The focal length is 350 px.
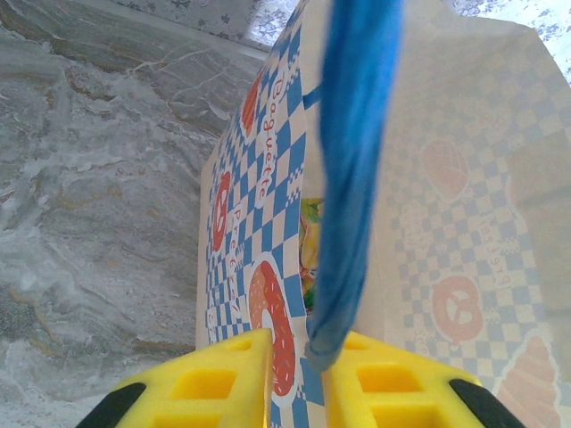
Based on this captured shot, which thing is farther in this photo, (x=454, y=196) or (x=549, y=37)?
(x=549, y=37)

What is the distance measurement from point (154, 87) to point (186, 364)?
40.1 centimetres

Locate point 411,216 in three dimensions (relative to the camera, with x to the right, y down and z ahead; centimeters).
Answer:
(11.8, 0.2, 33.8)

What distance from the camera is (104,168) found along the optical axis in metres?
0.353

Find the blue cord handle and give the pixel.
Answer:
(356,160)

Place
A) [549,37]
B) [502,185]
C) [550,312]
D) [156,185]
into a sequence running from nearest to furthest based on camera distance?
[550,312], [502,185], [156,185], [549,37]

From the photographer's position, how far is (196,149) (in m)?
0.401

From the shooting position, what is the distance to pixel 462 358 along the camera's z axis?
26.8 cm

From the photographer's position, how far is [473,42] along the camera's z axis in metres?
0.218

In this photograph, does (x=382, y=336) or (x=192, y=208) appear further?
(x=192, y=208)

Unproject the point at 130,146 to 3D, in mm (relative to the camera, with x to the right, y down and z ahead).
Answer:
(-170, -72, 372)

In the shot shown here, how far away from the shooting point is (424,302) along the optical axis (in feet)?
1.037

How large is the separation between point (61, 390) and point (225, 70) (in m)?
0.385

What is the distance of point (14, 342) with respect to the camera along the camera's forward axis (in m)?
0.284

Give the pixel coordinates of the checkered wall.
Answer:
[259,223]

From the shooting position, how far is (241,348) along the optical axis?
79 millimetres

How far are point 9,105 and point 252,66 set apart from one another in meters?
0.277

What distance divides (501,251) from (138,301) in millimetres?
314

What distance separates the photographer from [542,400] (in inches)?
8.44
